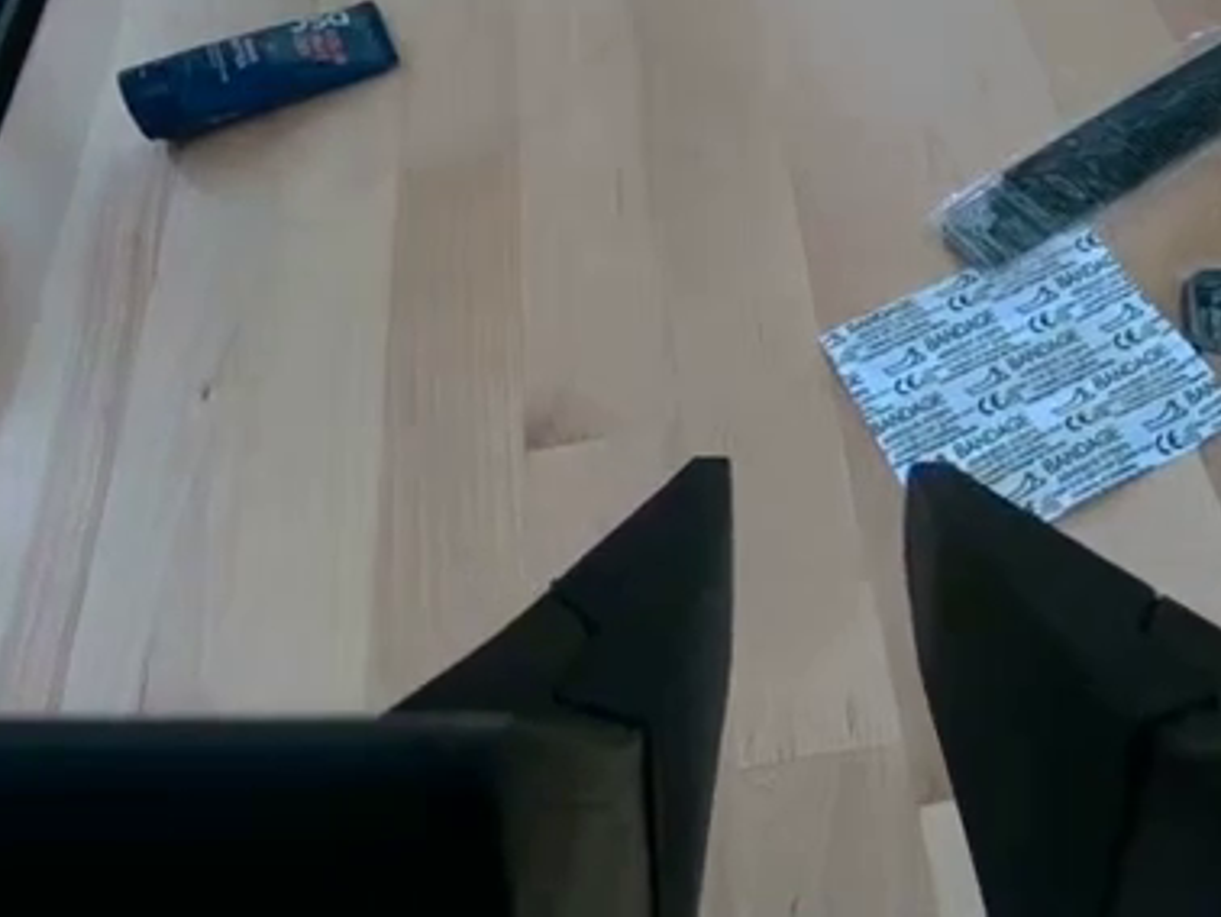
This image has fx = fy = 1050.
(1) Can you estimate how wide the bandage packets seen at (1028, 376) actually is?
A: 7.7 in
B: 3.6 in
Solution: B
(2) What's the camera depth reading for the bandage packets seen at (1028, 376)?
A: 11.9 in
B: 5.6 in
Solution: A
